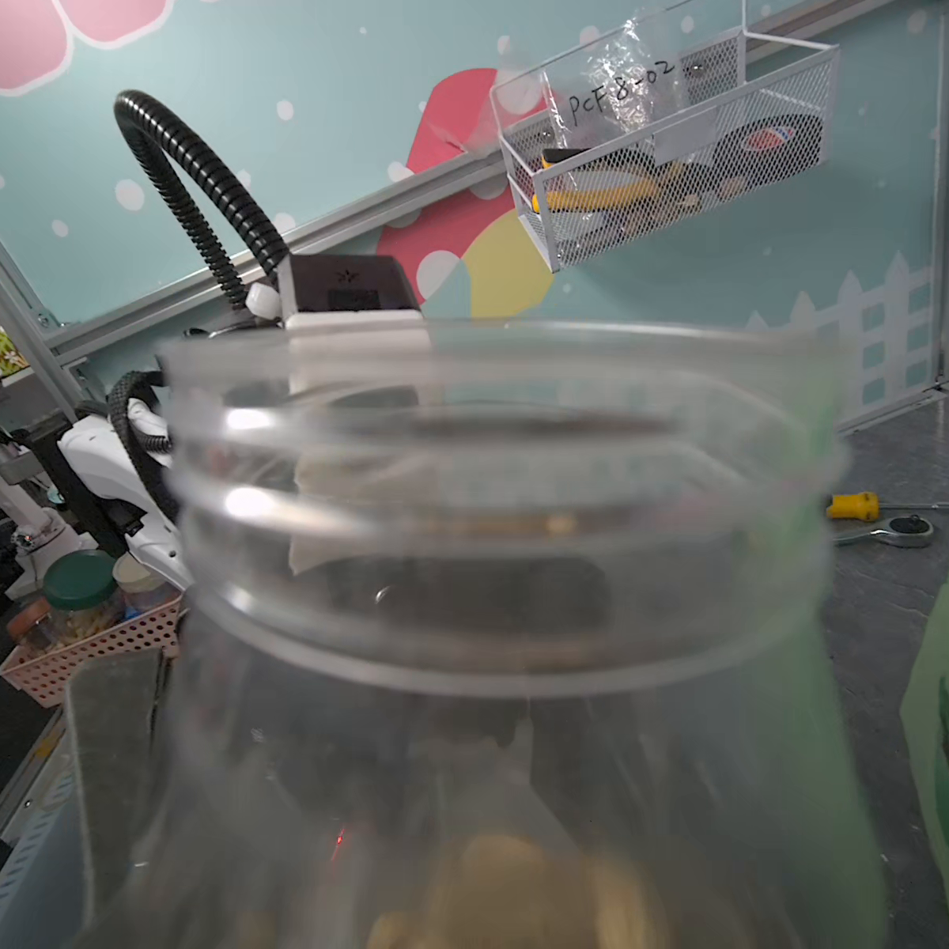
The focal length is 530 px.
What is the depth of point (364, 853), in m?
0.09
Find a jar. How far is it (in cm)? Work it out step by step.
Pixel: (80, 587)
Edge pixels: (71, 553), (96, 633)
Size in pixels = √((96 − 71)² + (633 − 553)²) = 84 px
Real size ≈ 10.5 cm
Distance from the camera = focal length × real size ÷ size in pixels = 530 × 10.5 ÷ 84 = 66.2 cm
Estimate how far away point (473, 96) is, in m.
0.54
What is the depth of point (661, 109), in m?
0.48
